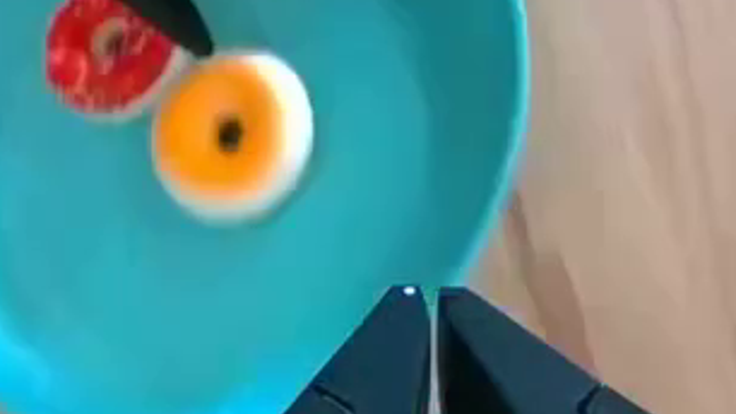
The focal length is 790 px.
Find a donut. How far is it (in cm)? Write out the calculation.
Location: (236, 116)
Opposite edges: (232, 56), (232, 222)
Size in pixels = 222 - 56 = 166 px
Real size: about 4.8 cm
Distance = focal length * real size / size in pixels = 790 * 4.8 / 166 = 22.8 cm
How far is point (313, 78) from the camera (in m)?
0.231
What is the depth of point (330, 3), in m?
0.234
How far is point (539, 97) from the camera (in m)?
0.213
